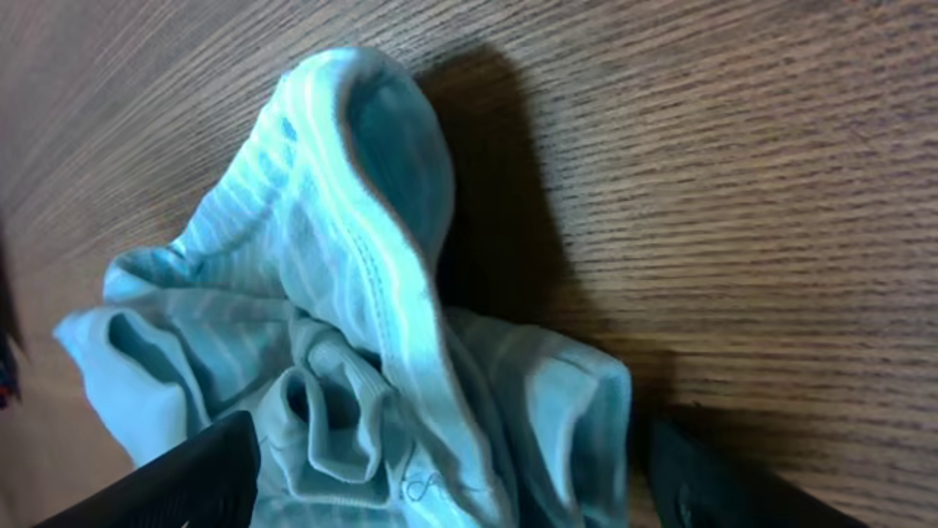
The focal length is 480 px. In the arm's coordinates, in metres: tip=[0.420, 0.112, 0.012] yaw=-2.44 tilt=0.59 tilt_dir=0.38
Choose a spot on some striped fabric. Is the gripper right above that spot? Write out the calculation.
Striped fabric: at (441, 415)
Spot straight below the gripper: (463, 437)
Gap right in the image ≈ -0.001 m
Gap up in the image ≈ 0.008 m
Image right, in the arm's axes = (cos(yaw), sin(yaw)) = (cos(-2.44), sin(-2.44)) = (-0.764, -0.645)
Image up, in the arm's axes = (-sin(yaw), cos(yaw)) = (0.645, -0.764)
Move = gap right · image right + gap up · image up = -0.001 · (-0.764, -0.645) + 0.008 · (0.645, -0.764) = (0.006, -0.005) m
Target = tip + move = (0.420, 0.112) + (0.006, -0.005) = (0.426, 0.107) m
Distance to move = √(0.006² + (-0.005)²) = 0.008 m
Lined up (within 0.02 m)? 0.008 < 0.02, so yes
